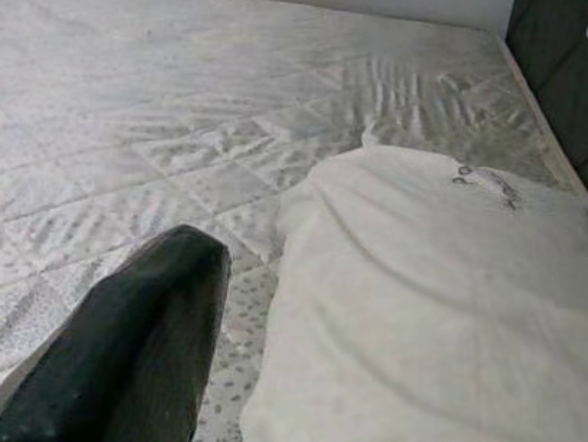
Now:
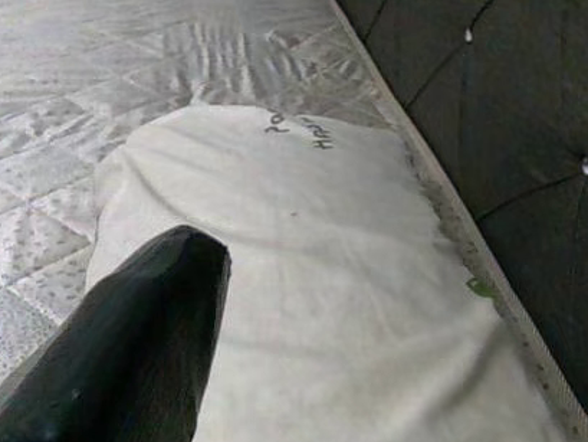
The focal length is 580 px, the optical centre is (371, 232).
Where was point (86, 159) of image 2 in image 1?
[266, 180]
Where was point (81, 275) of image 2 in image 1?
[254, 295]
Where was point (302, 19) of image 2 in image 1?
[473, 64]
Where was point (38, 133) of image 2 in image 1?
[225, 150]
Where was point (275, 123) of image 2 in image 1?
[463, 174]
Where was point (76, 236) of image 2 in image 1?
[252, 255]
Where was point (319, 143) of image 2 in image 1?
[509, 202]
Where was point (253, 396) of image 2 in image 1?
out of view
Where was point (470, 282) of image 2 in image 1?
out of view
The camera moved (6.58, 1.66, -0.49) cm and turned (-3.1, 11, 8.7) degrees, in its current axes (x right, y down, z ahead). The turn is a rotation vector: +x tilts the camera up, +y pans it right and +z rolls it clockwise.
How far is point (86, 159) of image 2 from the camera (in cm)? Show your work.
Match in image 1: (266, 180)
Lens distortion: small
With the camera's turn undone = (266, 180) rotated by (3.1, -11, -8.7) degrees = (135, 171)
Parallax in x = 135 - 86 = 49 px
Pixels from centre = 135 - 371 = -236 px
Depth = (focal length * move right - pixels from centre * move ahead) / parallax = (580 * 6.58 - (-236) * (-0.49)) / 49 = (3816.4 - 115.64) / 49 = 3700.76 / 49 = 75.5 cm
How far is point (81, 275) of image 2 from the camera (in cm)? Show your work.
Match in image 1: (254, 295)
Lens distortion: small
With the camera's turn undone = (254, 295) rotated by (3.1, -11, -8.7) degrees = (143, 293)
Parallax in x = 143 - 81 = 62 px
Pixels from centre = 143 - 371 = -228 px
Depth = (focal length * move right - pixels from centre * move ahead) / parallax = (580 * 6.58 - (-228) * (-0.49)) / 62 = (3816.4 - 111.72) / 62 = 3704.68 / 62 = 59.8 cm
